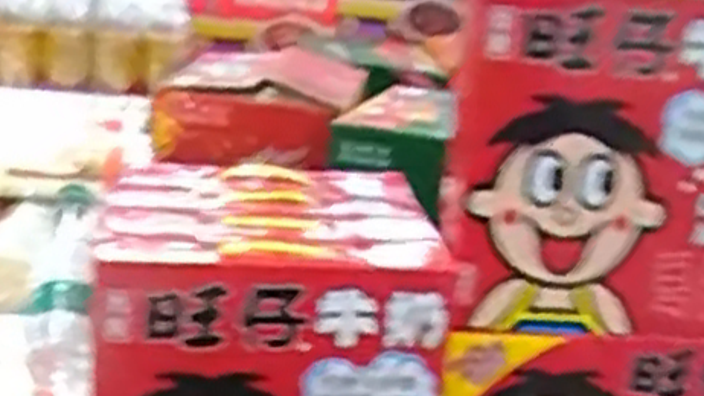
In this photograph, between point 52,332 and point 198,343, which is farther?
point 52,332

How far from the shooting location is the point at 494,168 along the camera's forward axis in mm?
799

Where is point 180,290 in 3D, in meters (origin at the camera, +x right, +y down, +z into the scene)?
(-0.116, 0.063, 0.743)

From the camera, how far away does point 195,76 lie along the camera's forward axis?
1.260 m

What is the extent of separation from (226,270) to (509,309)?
0.218m

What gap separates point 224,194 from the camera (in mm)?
899

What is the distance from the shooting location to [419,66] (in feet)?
5.132

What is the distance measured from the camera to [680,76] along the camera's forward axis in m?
0.755

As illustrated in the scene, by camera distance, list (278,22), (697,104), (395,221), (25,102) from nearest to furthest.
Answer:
1. (697,104)
2. (395,221)
3. (25,102)
4. (278,22)

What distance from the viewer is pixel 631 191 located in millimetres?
781

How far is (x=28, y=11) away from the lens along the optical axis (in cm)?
136.7

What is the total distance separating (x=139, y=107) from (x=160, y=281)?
64.8 centimetres

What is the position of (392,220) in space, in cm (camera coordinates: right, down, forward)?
(3.3, 1.8, 87.8)

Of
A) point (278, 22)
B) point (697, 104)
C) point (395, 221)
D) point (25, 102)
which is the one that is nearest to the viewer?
point (697, 104)

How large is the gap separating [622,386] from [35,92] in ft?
2.827

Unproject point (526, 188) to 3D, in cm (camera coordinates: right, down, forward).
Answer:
(12.9, -0.7, 79.1)

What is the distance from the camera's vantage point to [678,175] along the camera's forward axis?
786 mm

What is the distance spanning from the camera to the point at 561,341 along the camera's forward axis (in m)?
0.815

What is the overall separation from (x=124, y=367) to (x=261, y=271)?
0.412 feet

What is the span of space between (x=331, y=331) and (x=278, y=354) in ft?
0.136

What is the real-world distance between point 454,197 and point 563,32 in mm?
154

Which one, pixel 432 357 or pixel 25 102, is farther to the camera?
pixel 25 102

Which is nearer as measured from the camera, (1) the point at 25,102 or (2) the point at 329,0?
(1) the point at 25,102
